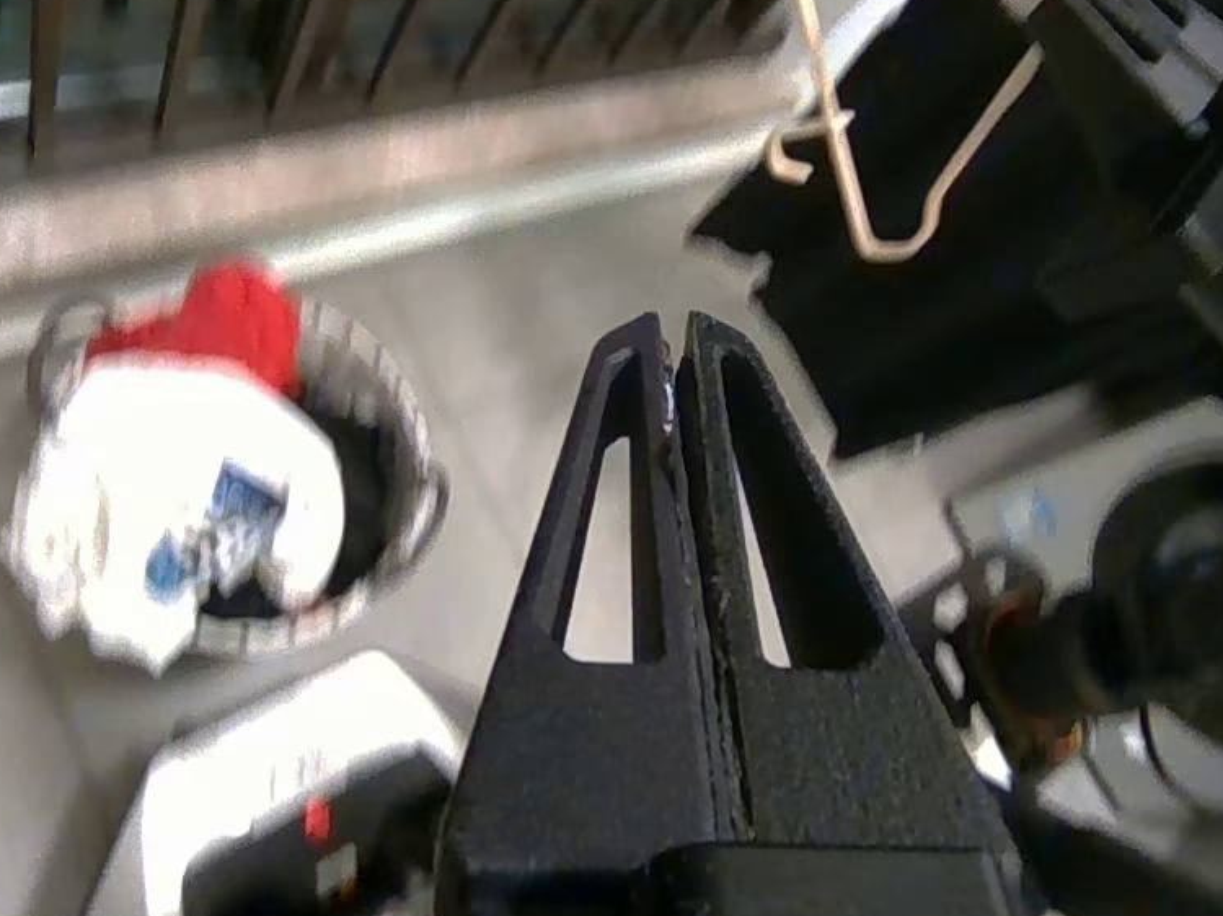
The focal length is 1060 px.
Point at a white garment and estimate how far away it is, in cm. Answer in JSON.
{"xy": [165, 426], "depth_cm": 95.2}
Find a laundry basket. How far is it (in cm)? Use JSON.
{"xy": [354, 385], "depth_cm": 119.0}
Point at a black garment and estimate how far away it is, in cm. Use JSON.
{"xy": [927, 336], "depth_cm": 100.0}
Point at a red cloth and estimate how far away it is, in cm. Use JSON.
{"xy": [238, 317], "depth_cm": 107.8}
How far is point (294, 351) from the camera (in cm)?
113.6
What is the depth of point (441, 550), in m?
1.502
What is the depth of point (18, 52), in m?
1.003
